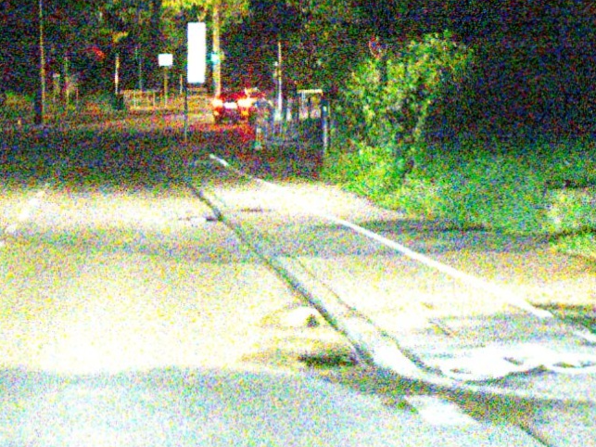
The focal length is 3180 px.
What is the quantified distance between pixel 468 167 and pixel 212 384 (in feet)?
78.8

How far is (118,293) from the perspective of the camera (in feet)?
86.6

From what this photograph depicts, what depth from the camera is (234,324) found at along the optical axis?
23.1m

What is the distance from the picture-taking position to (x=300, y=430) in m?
15.4

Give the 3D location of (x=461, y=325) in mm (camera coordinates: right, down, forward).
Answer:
(1083, 674, 21189)

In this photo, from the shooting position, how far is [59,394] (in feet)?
56.4

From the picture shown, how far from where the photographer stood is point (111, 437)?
49.6ft

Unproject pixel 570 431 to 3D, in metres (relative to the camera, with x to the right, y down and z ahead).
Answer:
(1.33, 1.01, 15.58)

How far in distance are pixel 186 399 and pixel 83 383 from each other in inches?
43.0

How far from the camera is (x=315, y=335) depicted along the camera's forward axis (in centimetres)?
2203

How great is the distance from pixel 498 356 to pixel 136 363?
7.22ft

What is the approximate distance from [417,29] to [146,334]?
3204cm

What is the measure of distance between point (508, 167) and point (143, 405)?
80.5 ft

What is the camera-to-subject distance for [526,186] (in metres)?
40.9

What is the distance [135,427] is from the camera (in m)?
15.7

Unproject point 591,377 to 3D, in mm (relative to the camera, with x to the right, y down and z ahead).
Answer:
(1654, 864, 18018)

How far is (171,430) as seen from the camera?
15.4 m
